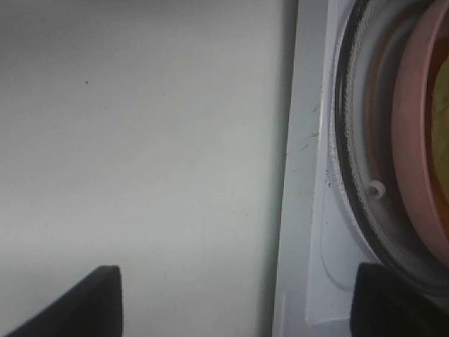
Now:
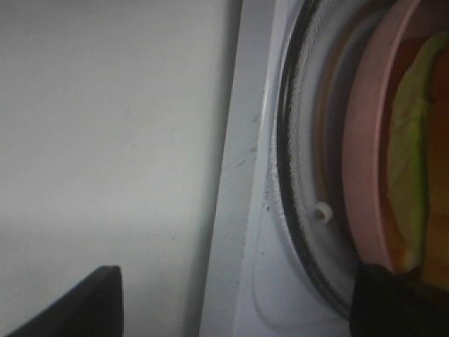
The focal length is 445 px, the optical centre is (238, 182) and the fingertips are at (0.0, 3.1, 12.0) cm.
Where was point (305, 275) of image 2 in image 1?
[365, 243]
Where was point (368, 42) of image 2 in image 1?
[407, 41]
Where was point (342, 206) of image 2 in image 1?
[394, 183]
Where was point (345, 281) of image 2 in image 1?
[402, 250]
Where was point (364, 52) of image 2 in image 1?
[405, 49]
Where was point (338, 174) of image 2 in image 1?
[389, 155]
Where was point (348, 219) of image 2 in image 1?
[401, 194]
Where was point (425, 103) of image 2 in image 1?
out of view
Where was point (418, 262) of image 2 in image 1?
out of view
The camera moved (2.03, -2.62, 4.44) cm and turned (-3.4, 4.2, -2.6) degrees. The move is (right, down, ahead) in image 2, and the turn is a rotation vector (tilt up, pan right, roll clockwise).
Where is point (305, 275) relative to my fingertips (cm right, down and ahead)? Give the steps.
Match in image 1: (365, 243)
Lens distortion: small
With the camera's turn undone = (365, 243) rotated by (3.4, -4.2, 2.6) degrees = (327, 220)
Parallax in y = 220 - 275 = -55 px
Pixels from centre = 220 - 182 = 38 px
Depth = (focal length * move down - pixels from centre * move ahead) / parallax = (445 * (-2.62) - 38 * 4.44) / (-55) = (-1165.9 - 168.72) / (-55) = -1334.62 / (-55) = 24.3 cm
Right of the camera = (x - centre x) * depth / focal length = (305 - 238) * 24.3 / 445 = 3.7 cm
Down from the camera = (y - centre y) * depth / focal length = (275 - 182) * 24.3 / 445 = 5.1 cm
From the fingertips = (right, down, depth) - fingertips = (3.7, 5.1, 24.3) - (0.0, 3.1, 12.0) = (3.7, 2.0, 12.3) cm
Between the fingers? no
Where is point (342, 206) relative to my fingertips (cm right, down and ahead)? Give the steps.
Match in image 1: (394, 183)
Lens distortion: small
With the camera's turn undone = (394, 183) rotated by (3.4, -4.2, 2.6) degrees = (359, 163)
Parallax in y = 163 - 206 = -43 px
Pixels from centre = 163 - 182 = -19 px
Depth = (focal length * move down - pixels from centre * move ahead) / parallax = (445 * (-2.62) - (-19) * 4.44) / (-43) = (-1165.9 - (-84.36)) / (-43) = -1081.54 / (-43) = 25.2 cm
Right of the camera = (x - centre x) * depth / focal length = (342 - 238) * 25.2 / 445 = 5.9 cm
Down from the camera = (y - centre y) * depth / focal length = (206 - 182) * 25.2 / 445 = 1.4 cm
From the fingertips = (right, down, depth) - fingertips = (5.9, 1.4, 25.2) - (0.0, 3.1, 12.0) = (5.9, -1.7, 13.2) cm
Between the fingers? no
